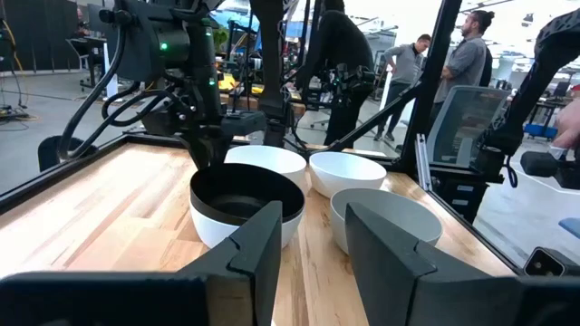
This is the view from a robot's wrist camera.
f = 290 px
Query: Swinging the camera left or right: which one points it more at the grey bowl at (395, 207)?
Result: right
Query: Which side of the image centre is crowded by the grey bowl at (395, 207), right or left?
Result: right
